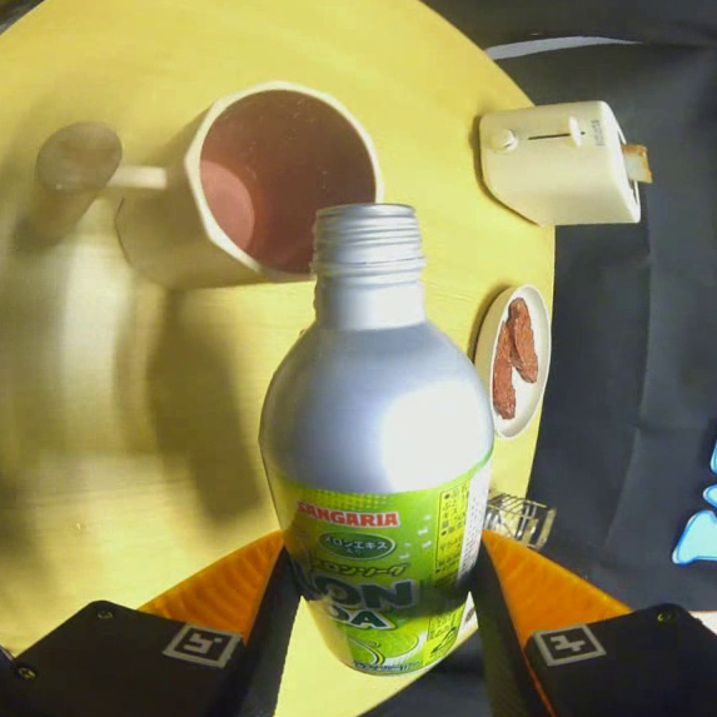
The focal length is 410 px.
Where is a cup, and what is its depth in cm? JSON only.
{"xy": [258, 184], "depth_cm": 21.6}
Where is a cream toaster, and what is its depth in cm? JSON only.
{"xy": [562, 162], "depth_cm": 34.8}
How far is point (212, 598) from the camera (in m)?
0.09
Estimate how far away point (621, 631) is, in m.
0.06
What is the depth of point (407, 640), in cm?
11.1
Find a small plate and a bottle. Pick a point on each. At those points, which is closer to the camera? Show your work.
Small plate: pixel (514, 359), depth: about 49.1 cm
Bottle: pixel (377, 447), depth: about 8.5 cm
Comparison: 8.5 < 49.1
Closer: bottle
